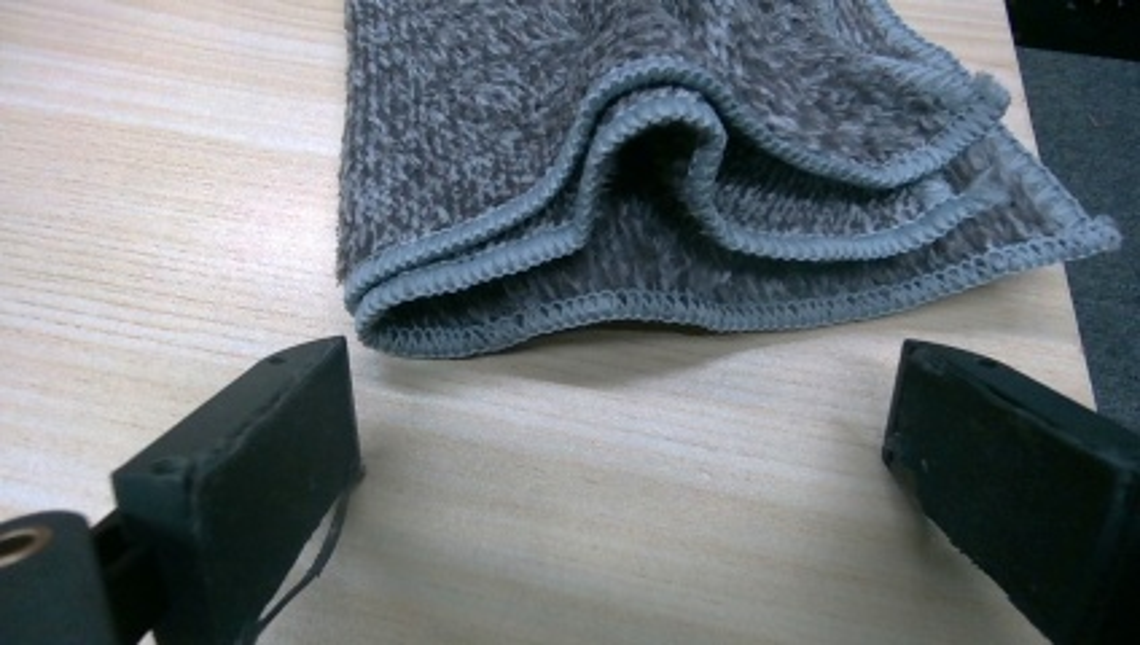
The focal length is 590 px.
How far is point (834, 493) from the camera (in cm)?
9.5
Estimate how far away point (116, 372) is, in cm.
10.6
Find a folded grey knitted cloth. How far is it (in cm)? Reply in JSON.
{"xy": [673, 173], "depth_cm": 9.0}
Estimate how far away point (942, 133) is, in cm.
10.4
